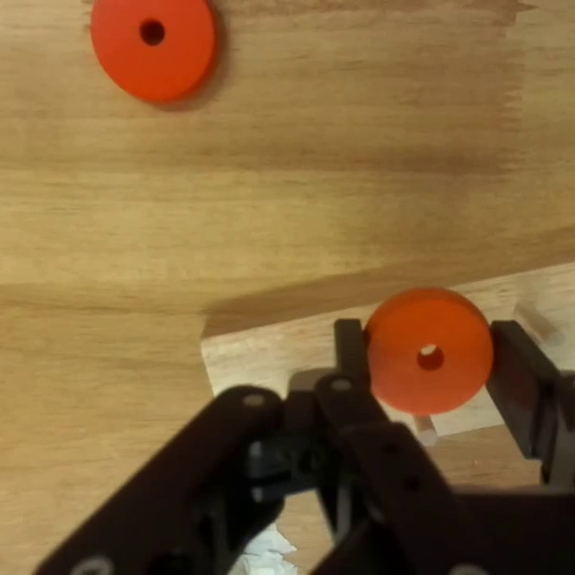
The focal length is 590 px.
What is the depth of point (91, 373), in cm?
20.7
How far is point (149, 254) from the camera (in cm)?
19.5
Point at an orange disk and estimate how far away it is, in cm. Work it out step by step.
Position in the image: (429, 382)
Endpoints: (380, 306), (472, 398)
Size in the image = √((472 − 380)² + (398 − 306)²) = 130 px
Real size ≈ 3.6 cm
Depth = focal length × real size ÷ size in the image = 590 × 3.6 ÷ 130 = 16.3 cm
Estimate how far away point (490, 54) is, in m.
0.179
